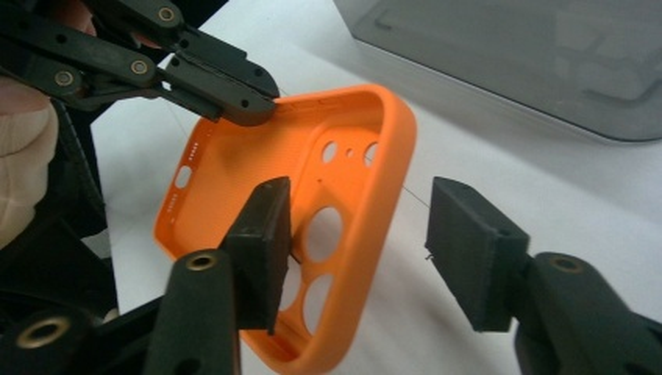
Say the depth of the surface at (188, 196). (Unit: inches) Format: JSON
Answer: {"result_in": 7.3}
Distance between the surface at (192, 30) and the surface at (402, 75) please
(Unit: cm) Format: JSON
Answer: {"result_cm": 14.6}
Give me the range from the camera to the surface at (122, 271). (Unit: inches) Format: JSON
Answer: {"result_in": 10.4}
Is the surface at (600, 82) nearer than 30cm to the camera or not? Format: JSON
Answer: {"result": true}
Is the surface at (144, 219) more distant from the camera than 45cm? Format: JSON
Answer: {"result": false}
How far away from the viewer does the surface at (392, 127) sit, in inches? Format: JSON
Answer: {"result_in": 3.2}
